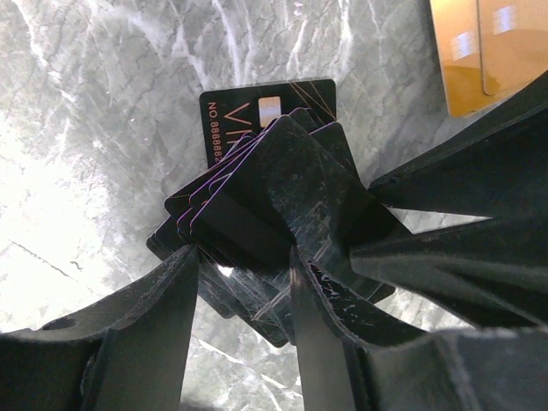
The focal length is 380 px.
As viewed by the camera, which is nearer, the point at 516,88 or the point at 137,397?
the point at 137,397

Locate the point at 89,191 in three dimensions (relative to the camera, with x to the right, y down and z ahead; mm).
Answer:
(-69, -5, 139)

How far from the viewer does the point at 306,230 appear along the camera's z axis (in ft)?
0.49

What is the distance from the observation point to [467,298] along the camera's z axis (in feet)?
0.43

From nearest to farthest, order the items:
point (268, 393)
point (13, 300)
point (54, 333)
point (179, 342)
point (54, 333), point (179, 342), point (13, 300), point (268, 393)

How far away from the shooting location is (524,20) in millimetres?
150

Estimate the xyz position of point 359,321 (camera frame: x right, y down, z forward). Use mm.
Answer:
(17, 23, 77)

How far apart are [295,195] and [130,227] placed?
2.59 inches

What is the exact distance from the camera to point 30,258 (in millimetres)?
141

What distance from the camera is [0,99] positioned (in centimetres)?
12.2

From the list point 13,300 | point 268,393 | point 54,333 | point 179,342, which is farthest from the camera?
point 268,393

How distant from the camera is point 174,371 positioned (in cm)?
9.8

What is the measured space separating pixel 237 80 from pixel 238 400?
15.6 cm

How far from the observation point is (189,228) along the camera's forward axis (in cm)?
14.3

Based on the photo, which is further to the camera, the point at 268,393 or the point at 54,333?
the point at 268,393

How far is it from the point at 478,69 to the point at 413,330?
124 mm

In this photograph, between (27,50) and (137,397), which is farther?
(27,50)

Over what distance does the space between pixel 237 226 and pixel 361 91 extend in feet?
0.24

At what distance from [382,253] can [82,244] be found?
0.11 meters

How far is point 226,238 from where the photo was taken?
0.14 meters

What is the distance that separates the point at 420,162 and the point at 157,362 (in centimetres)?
11.4

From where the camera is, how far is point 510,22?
148mm

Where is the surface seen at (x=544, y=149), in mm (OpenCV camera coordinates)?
(82, -17, 118)
